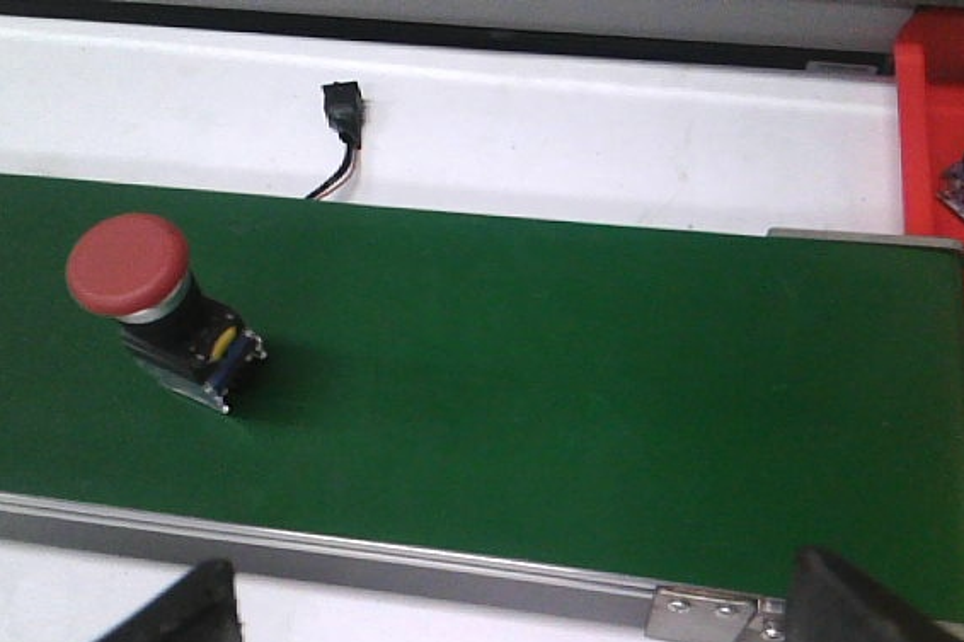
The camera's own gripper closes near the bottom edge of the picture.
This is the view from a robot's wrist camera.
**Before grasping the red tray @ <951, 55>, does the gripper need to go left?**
No.

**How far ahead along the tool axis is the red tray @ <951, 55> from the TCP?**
About 37.9 centimetres.

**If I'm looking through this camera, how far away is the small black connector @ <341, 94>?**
About 47.3 centimetres.

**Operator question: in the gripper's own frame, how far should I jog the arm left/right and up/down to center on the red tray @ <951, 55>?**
Right 22.5 centimetres, up 7.9 centimetres.

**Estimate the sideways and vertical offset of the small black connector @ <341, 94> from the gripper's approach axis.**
Left 10.0 centimetres, up 6.0 centimetres.

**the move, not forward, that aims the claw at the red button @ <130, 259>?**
Left 12.0 centimetres, up 1.7 centimetres.

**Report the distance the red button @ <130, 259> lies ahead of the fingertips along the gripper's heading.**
About 15.7 centimetres.

